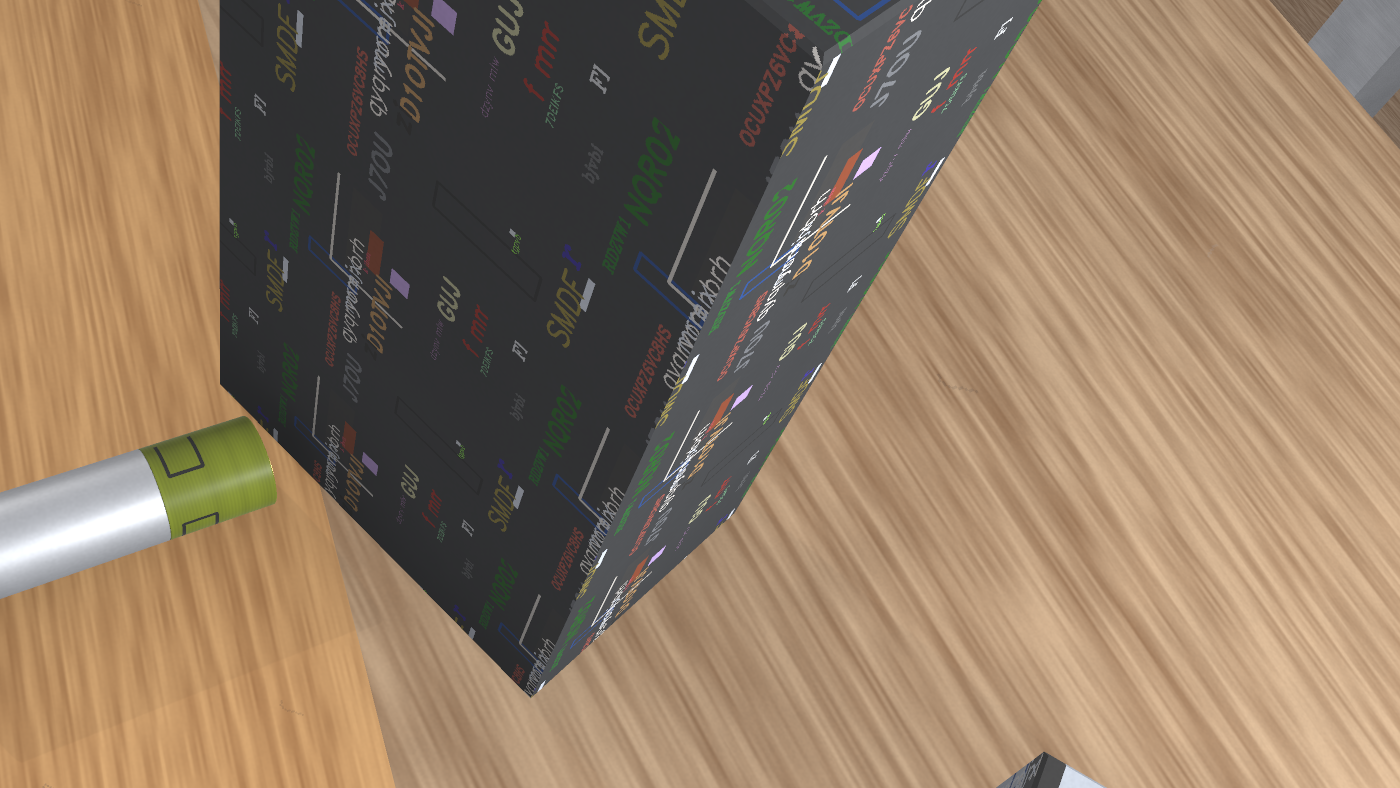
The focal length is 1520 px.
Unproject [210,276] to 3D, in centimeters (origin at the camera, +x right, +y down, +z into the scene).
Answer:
(-10.5, -2.5, 32.6)

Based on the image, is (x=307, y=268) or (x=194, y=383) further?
(x=194, y=383)

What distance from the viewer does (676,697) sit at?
0.994 ft

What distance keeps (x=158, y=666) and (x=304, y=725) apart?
0.029m

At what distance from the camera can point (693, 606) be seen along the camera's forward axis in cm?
31.5

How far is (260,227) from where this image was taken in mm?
258

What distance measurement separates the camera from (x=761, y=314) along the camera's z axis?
0.210m

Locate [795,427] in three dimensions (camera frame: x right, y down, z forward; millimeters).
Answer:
(22, 8, 345)

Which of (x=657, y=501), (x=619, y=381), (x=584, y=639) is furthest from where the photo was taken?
(x=584, y=639)

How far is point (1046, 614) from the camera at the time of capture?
1.103 ft

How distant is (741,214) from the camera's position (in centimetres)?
17.2

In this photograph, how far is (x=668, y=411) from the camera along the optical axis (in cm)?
20.8

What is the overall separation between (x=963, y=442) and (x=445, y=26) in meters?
0.199

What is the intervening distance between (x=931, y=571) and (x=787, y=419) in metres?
0.064

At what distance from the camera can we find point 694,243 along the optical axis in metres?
0.181

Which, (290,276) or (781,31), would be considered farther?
(290,276)

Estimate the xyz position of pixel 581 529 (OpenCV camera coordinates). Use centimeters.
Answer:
(-1.9, 2.2, 24.1)

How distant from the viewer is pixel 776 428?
0.952 feet

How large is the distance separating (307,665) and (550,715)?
1.86 inches

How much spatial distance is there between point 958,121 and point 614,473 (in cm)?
7.2

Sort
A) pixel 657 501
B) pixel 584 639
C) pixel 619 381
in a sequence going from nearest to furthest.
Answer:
1. pixel 619 381
2. pixel 657 501
3. pixel 584 639

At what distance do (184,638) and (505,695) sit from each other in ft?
0.200

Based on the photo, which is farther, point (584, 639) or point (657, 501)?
point (584, 639)
